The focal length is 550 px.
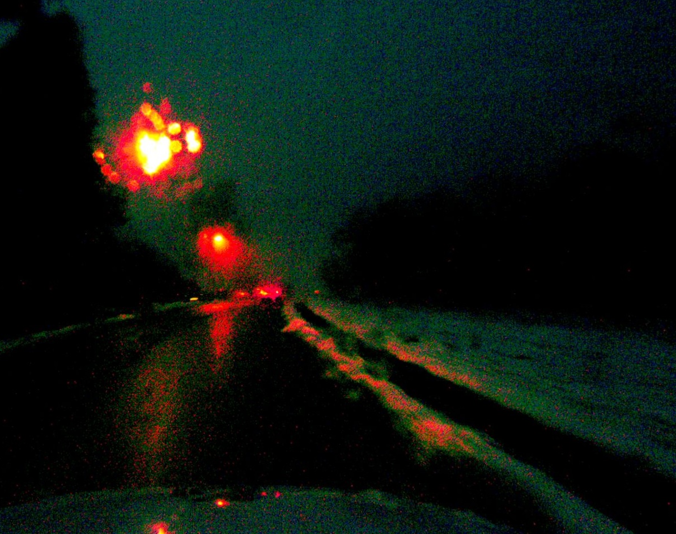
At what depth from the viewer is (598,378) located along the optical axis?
299 inches

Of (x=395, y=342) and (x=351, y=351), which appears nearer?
(x=351, y=351)

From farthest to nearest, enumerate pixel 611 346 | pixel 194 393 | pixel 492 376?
1. pixel 611 346
2. pixel 492 376
3. pixel 194 393

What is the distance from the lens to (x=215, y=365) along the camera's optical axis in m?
9.33

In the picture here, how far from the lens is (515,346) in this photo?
11834 mm

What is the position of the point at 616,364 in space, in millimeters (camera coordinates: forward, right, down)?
(9498, 4051, 1458)

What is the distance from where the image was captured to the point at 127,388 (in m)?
7.15

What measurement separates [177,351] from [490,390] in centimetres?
655

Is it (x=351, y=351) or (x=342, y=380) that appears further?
(x=351, y=351)

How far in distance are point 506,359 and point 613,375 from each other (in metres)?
1.46

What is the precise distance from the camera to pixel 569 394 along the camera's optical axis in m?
6.29

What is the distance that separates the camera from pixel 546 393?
6.43 m

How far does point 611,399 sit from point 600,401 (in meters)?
0.09

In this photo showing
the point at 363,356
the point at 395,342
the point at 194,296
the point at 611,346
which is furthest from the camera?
the point at 194,296

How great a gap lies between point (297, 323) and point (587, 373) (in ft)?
32.4

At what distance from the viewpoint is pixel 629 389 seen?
6.57 m

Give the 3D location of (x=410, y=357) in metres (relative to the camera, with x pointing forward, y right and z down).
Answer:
(9.76, 1.14, 1.50)

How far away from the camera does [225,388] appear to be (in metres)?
7.43

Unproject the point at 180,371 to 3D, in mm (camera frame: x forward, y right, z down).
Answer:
(8754, -2594, 1706)

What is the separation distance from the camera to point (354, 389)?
7.26 meters

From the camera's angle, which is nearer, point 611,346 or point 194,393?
point 194,393

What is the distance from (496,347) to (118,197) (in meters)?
28.6

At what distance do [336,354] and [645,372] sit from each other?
4.28 meters
